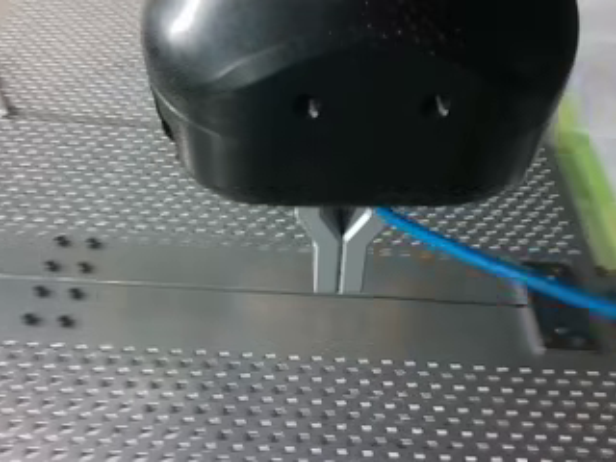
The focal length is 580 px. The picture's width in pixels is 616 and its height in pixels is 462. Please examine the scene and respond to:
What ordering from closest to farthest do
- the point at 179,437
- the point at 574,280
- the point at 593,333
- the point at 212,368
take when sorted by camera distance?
1. the point at 179,437
2. the point at 212,368
3. the point at 593,333
4. the point at 574,280

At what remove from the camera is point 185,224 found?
59.0cm

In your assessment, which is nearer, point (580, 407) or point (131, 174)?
point (580, 407)

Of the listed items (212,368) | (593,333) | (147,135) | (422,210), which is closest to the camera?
(212,368)

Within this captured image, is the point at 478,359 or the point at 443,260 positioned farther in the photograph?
the point at 443,260

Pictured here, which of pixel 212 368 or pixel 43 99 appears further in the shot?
pixel 43 99

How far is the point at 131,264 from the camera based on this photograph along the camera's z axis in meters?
0.550

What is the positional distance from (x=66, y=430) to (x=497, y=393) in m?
0.346

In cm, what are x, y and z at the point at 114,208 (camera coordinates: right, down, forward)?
(-19.9, -2.3, 59.8)

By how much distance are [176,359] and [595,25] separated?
82.6 centimetres

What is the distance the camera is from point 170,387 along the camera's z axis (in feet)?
1.536

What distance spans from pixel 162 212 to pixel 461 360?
0.324 meters

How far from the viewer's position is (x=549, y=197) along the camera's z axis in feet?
2.148

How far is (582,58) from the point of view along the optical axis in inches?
33.77

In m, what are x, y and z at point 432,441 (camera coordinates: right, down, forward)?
(0.097, 0.164, 0.454)

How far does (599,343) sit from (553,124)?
322 mm

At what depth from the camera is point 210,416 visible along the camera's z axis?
45.4 centimetres

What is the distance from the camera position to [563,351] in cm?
51.9

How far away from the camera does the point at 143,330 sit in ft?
1.650

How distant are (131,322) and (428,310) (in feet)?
0.877

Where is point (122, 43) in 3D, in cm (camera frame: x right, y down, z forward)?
(-25.5, -25.7, 80.7)

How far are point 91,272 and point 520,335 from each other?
1.302 feet

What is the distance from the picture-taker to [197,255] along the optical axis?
0.564 metres
